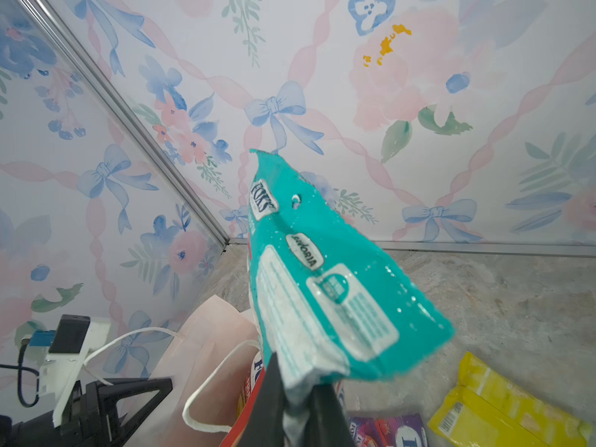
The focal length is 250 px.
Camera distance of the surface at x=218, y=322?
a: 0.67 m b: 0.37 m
b
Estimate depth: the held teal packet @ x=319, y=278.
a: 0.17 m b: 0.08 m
b
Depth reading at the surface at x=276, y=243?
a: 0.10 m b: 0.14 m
a
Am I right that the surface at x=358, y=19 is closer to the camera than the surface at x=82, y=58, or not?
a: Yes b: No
a
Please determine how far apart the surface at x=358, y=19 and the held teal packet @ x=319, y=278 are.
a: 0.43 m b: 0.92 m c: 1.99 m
a
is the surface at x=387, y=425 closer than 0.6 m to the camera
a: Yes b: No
a
